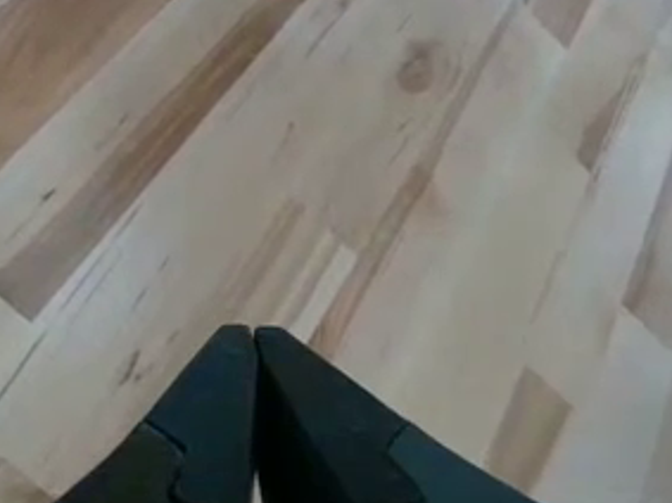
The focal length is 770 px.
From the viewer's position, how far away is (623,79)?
0.485 m

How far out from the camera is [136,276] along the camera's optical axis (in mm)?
275

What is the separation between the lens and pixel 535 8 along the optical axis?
1.509 feet

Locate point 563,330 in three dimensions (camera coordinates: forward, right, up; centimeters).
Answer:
(39.2, 10.5, -3.7)

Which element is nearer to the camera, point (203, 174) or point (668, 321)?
point (203, 174)

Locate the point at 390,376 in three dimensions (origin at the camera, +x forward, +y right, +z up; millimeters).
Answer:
(326, 20, -51)

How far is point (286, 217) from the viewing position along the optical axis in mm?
320

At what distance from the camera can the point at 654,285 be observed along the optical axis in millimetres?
440

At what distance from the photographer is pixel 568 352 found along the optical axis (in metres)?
0.389

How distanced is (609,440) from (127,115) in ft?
0.872

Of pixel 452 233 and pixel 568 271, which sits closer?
pixel 452 233

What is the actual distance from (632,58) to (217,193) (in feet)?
1.013

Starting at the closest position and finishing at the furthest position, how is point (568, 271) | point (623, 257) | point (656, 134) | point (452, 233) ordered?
point (452, 233)
point (568, 271)
point (623, 257)
point (656, 134)

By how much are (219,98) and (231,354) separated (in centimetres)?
24.1

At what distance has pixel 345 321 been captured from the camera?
0.322 metres

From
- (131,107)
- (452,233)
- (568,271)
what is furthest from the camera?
(568,271)

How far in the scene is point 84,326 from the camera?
0.258 meters

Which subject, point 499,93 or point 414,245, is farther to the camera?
point 499,93

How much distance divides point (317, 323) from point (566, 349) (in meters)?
0.138

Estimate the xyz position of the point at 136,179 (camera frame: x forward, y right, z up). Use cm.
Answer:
(28.6, -7.6, 2.8)

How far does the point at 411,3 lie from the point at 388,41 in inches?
1.31

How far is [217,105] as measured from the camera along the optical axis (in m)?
0.317
